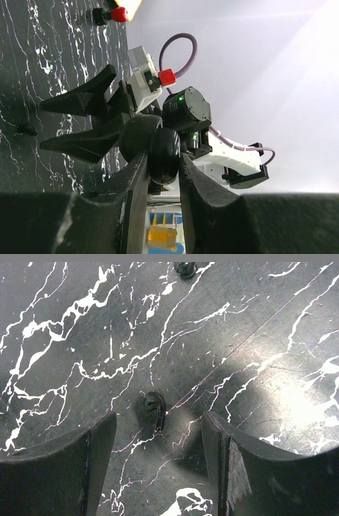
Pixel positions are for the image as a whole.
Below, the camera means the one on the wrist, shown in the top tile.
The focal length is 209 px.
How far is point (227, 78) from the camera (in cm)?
84.3
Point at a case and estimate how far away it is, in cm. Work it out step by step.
Pixel: (165, 143)
Edges: (164, 127), (164, 184)
Span in the image = 184 - 127 = 57 px
True span ≈ 3.9 cm
Depth = focal length * true span / span in the image = 209 * 3.9 / 57 = 14.3 cm
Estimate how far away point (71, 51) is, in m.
0.402
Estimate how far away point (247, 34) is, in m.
0.791
